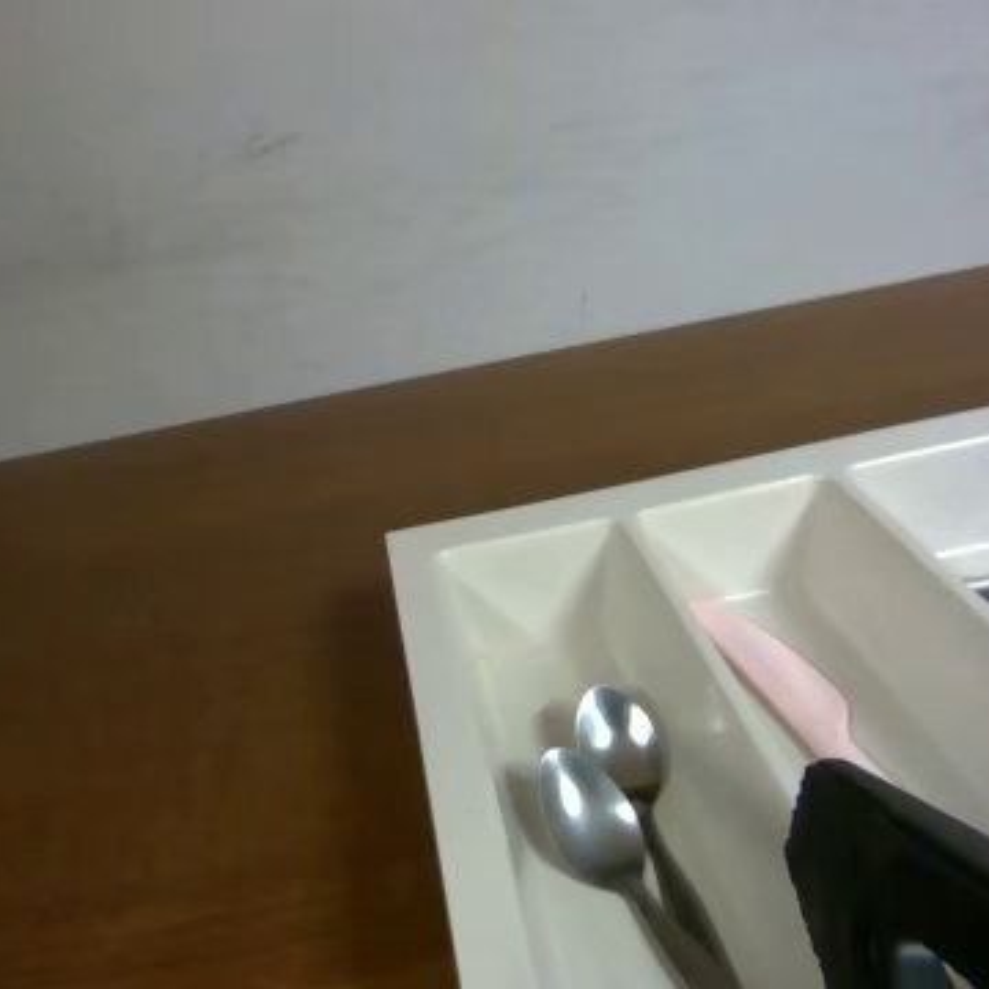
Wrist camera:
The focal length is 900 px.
**Is the target, the spoon at column 622, row 743, left or right of where the fingers are?**
Right!

**I need to center on the pink utensil. Shift left or right?**
It's right for the pink utensil.

**Question for the scene: gripper goes 78 millimeters ahead in its facing direction — is the pink utensil still beyond it? Answer yes or no.**
Yes

**What distance separates the spoon at column 622, row 743 from the camera?**
Approximately 286 millimeters.

